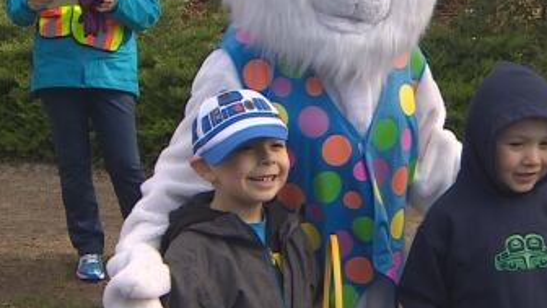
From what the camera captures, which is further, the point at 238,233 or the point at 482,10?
the point at 482,10

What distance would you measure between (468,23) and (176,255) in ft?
18.4

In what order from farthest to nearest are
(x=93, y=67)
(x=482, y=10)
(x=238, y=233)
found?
(x=482, y=10) → (x=93, y=67) → (x=238, y=233)

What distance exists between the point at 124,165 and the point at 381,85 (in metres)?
2.24

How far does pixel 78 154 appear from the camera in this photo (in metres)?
4.92

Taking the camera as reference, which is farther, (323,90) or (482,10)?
(482,10)

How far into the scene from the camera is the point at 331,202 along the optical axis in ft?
9.13

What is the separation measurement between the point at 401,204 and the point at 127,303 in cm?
84

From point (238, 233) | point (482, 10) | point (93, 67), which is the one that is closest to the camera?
point (238, 233)

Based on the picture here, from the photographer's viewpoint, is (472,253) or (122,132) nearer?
(472,253)

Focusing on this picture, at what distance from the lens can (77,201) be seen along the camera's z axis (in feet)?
16.6

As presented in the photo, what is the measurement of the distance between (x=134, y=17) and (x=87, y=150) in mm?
654

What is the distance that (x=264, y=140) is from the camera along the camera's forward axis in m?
2.48

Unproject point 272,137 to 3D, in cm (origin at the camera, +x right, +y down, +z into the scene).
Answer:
(0, -4, 246)

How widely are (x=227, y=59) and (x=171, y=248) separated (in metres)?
0.60

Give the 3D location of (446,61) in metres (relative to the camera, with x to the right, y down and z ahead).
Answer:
(1.14, -0.61, 7.50)

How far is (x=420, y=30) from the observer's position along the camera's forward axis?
2.88 metres

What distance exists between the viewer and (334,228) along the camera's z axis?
281cm

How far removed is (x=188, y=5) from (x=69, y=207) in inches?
180

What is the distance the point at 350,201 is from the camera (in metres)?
2.79

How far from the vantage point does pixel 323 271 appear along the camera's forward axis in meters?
2.76

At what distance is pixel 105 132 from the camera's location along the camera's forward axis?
4849 millimetres

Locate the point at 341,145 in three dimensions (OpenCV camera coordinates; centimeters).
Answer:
(16, -2, 277)
